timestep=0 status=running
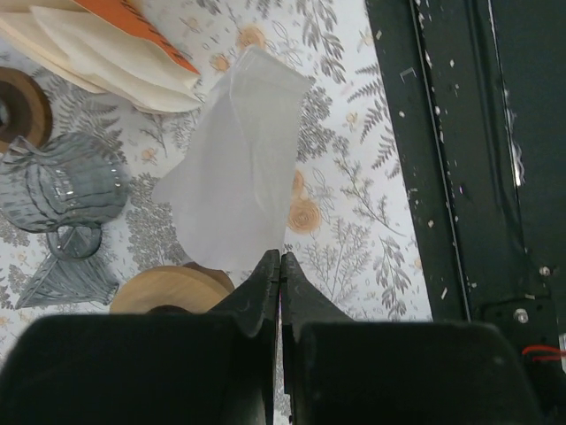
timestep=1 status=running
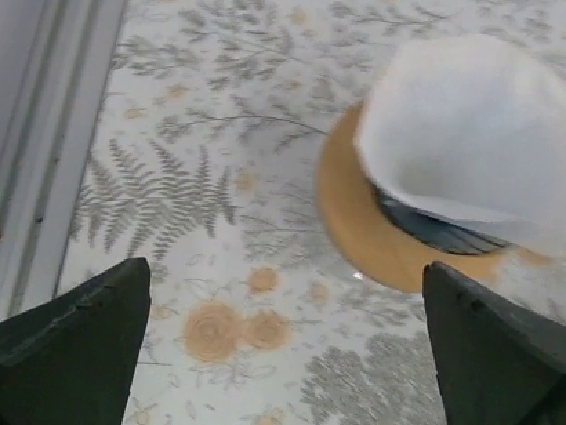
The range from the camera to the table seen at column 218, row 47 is 465 millimeters.
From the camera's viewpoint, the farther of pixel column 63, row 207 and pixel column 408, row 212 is pixel column 63, row 207.
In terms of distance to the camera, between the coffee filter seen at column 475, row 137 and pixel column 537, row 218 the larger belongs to the coffee filter seen at column 475, row 137.
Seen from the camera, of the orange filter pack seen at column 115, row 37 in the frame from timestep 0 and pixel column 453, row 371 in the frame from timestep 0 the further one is the orange filter pack seen at column 115, row 37 in the frame from timestep 0.
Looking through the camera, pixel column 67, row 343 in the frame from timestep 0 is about 32 millimeters away.
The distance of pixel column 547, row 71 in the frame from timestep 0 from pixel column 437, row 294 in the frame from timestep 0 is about 243 millimeters.
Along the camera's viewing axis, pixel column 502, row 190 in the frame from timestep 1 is 257 millimeters out.
